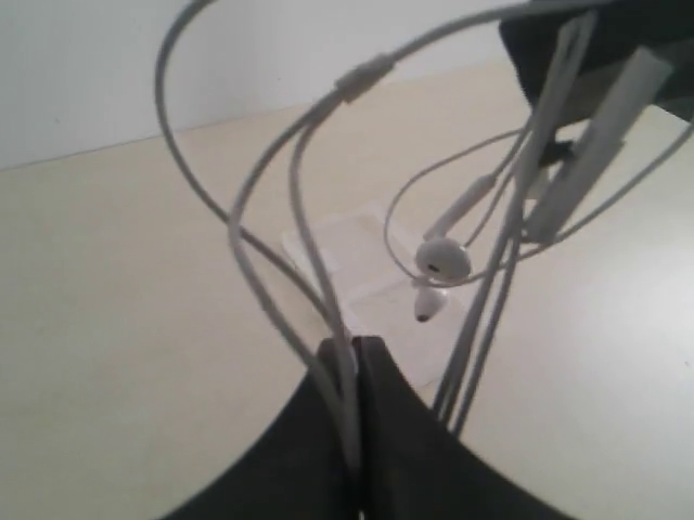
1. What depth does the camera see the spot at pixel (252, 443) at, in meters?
Roughly 0.349 m
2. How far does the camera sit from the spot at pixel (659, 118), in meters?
Roughly 0.763 m
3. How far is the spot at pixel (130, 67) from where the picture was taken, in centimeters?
Roughly 53.1 cm
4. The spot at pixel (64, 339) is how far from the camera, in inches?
Roughly 15.2 in
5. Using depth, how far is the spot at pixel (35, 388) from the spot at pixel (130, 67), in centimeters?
Roughly 31.9 cm
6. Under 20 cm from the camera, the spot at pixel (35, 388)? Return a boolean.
False
